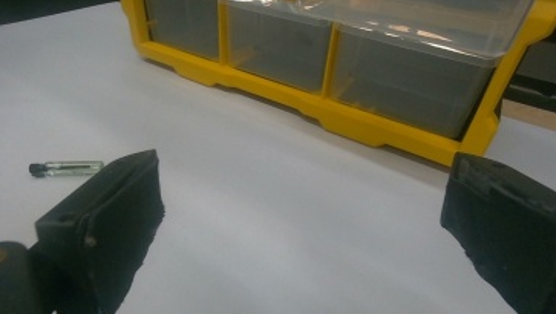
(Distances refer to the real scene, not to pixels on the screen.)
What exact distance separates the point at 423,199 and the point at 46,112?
0.343m

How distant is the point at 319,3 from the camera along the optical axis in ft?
0.863

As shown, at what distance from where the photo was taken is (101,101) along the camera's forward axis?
33.3cm

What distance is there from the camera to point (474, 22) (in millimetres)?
216

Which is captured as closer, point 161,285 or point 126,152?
point 161,285

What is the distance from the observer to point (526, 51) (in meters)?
0.212

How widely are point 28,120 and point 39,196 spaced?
0.115m

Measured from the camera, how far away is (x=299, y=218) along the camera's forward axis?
229 mm

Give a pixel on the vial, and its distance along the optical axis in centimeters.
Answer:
[66,170], 24.2 centimeters

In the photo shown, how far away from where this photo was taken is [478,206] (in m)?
0.075

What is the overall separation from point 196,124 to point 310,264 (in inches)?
6.84

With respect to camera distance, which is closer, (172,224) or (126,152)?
(172,224)

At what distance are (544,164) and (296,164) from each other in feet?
0.714

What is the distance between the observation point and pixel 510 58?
8.50 inches

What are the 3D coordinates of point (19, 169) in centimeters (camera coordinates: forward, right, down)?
(24.7, -19.8, 0.9)

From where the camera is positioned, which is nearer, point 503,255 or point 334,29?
point 503,255

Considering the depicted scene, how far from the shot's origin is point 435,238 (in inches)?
8.73

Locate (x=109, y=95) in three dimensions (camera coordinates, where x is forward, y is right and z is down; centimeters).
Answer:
(34.4, -17.8, -6.5)
